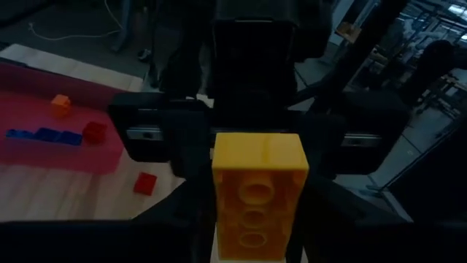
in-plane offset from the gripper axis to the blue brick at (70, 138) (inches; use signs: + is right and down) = (-12.1, 3.8)
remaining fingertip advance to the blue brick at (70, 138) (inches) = 11.6
